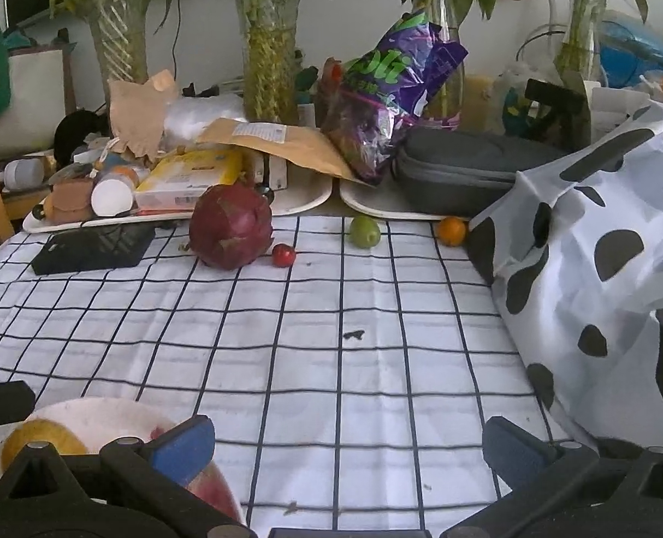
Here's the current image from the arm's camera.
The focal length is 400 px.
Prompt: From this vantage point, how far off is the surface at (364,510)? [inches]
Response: Approximately 7.4 in.

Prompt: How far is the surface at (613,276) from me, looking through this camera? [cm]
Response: 26.0 cm.

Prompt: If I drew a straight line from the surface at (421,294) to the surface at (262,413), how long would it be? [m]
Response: About 0.163 m.

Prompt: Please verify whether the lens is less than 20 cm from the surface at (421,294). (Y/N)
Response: N

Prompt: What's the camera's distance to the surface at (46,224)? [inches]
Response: About 17.4 in from the camera.

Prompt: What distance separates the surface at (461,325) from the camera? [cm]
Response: Its depth is about 30.2 cm.

